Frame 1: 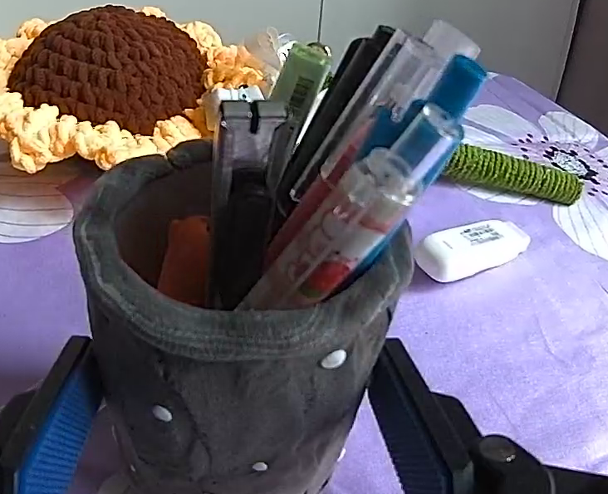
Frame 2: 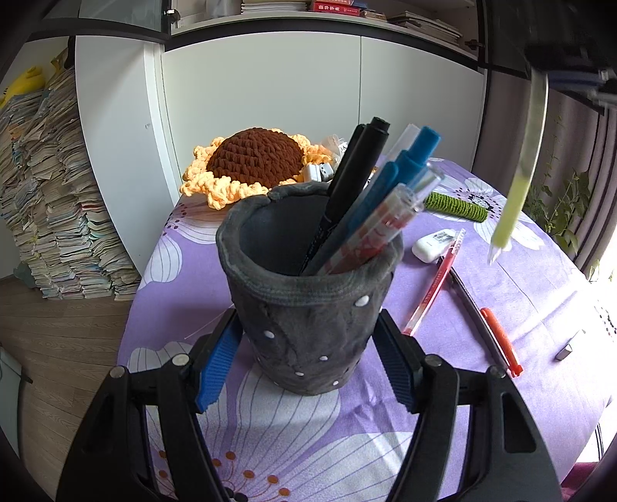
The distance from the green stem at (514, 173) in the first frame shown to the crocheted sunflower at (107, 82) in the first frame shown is 26.0 cm.
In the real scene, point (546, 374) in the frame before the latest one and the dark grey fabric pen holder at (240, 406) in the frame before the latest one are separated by 17.0 cm, point to point.
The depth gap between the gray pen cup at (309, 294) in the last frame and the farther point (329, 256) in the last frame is 2.3 cm.
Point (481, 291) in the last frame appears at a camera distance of 18.0 cm.
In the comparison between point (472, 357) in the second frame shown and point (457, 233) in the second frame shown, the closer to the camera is point (472, 357) in the second frame shown.
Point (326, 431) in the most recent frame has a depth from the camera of 10.5 cm.
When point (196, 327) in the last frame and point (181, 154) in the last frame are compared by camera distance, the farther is point (181, 154) in the last frame.
